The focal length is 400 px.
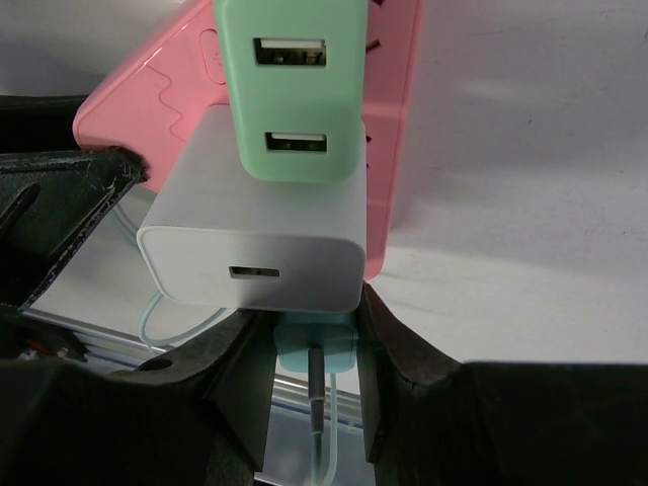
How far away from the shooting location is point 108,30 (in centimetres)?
16.1

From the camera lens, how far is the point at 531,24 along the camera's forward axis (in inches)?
4.86

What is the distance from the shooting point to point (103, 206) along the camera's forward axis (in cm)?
14.7

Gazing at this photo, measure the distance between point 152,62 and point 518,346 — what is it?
0.247 m

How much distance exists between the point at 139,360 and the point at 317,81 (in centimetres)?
46.6

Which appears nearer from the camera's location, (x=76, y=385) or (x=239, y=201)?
(x=76, y=385)

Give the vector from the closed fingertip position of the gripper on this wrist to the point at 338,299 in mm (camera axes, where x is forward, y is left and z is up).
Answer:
(-46, -7, 3)

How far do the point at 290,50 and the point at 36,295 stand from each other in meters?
0.152

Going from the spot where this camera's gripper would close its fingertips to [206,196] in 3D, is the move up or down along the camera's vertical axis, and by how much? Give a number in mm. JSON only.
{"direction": "up", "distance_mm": 29}

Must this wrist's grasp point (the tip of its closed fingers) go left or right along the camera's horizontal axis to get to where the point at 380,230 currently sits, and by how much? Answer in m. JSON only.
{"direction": "right", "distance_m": 0.025}

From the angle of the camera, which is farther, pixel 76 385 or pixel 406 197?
pixel 406 197

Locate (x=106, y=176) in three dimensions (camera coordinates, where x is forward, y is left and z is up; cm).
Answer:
(14.0, 8.0, 2.3)

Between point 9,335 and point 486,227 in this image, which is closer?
point 486,227

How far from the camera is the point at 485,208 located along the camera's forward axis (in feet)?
0.590

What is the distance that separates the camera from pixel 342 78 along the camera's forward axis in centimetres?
7.6

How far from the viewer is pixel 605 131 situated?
0.141 metres

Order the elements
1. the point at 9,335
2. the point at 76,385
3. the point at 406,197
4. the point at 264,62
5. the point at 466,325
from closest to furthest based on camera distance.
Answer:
the point at 76,385
the point at 264,62
the point at 406,197
the point at 466,325
the point at 9,335

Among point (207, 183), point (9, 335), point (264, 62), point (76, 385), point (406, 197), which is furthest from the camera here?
point (9, 335)

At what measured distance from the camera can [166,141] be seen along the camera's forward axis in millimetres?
135

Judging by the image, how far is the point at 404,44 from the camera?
108 mm

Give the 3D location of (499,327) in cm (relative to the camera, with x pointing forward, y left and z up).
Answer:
(24.0, -10.2, -5.3)

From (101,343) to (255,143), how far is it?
0.455 meters

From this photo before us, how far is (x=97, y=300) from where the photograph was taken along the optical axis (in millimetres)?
361

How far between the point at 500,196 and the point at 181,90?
5.26 inches

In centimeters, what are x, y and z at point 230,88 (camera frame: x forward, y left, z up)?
(8.0, 2.1, 3.1)

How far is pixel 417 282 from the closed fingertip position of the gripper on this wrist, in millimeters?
97

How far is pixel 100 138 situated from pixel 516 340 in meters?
0.244
